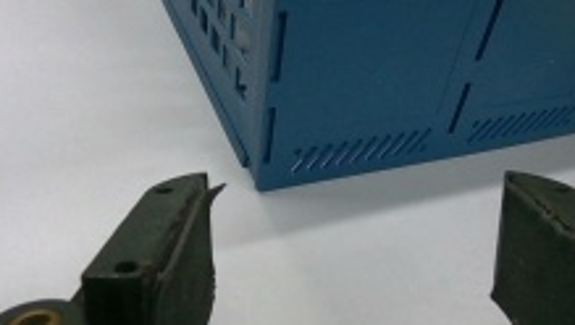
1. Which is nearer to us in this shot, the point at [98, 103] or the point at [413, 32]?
The point at [413, 32].
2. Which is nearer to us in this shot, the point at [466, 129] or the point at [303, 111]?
The point at [303, 111].
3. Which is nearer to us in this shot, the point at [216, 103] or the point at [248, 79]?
The point at [248, 79].
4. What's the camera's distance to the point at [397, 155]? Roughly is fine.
About 24 cm.
